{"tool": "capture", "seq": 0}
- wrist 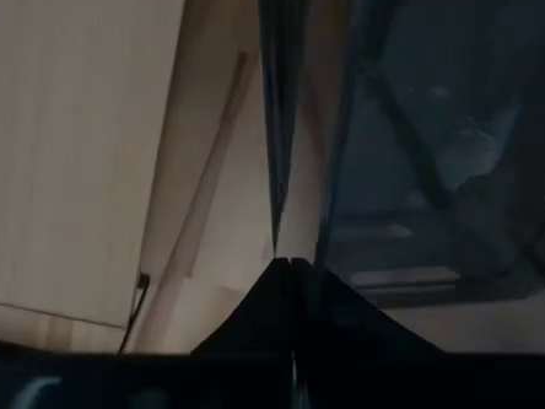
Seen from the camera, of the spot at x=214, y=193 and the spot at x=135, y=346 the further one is the spot at x=135, y=346.
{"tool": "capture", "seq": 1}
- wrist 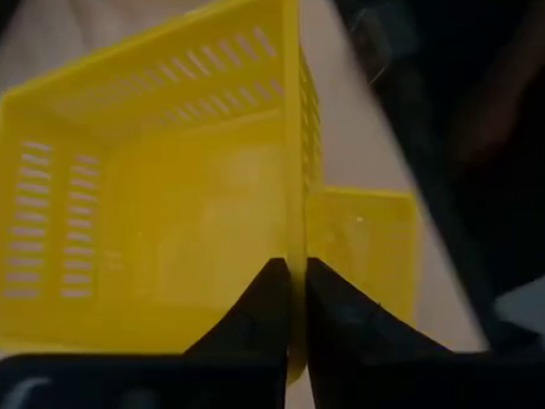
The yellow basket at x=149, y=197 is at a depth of 20.7 cm.
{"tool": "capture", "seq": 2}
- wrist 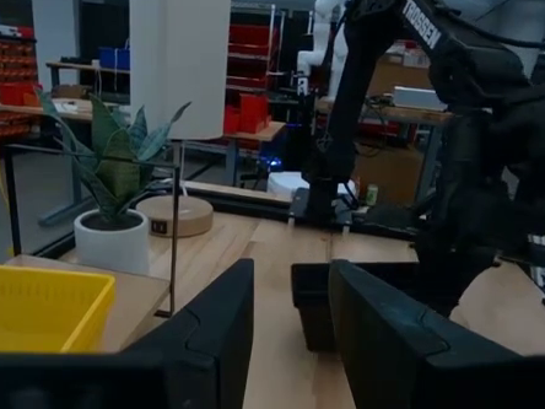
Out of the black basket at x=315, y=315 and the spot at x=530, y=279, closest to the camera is the black basket at x=315, y=315.
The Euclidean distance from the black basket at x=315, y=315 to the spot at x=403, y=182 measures 257.7 cm.
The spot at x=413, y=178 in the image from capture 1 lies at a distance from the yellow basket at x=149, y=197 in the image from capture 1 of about 22.3 cm.
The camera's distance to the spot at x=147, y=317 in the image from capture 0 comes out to 28.6 cm.
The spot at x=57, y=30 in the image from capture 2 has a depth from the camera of 445.6 cm.
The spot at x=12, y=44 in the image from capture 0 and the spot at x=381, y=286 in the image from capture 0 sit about 23.8 cm from each other.
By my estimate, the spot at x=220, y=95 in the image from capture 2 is 67.6 cm from the camera.
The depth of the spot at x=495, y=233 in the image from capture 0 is 24.1 cm.
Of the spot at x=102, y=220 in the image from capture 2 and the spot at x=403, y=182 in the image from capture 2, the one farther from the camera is the spot at x=403, y=182 in the image from capture 2.
